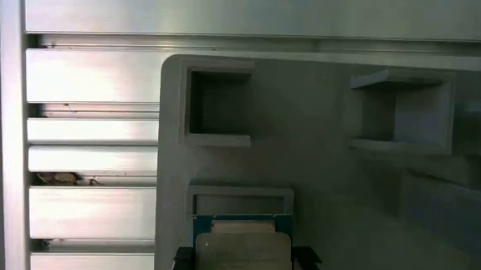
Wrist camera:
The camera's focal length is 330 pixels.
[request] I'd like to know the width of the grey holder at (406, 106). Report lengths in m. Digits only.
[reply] 0.046
